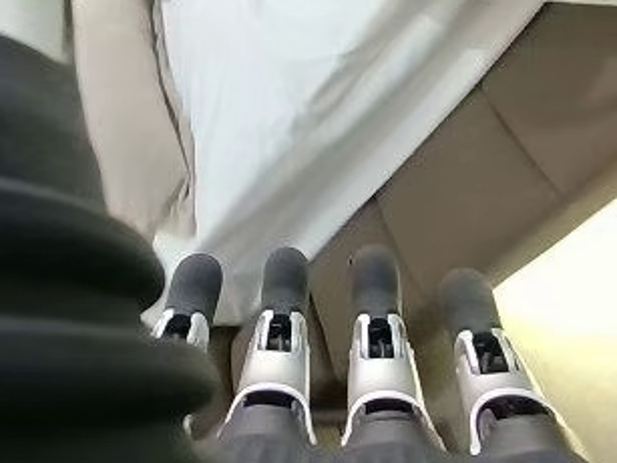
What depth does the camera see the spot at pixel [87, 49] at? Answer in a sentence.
Seen from the camera, the spot at pixel [87, 49] lies at a depth of 0.956 meters.
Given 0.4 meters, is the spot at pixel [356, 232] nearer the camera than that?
Nope
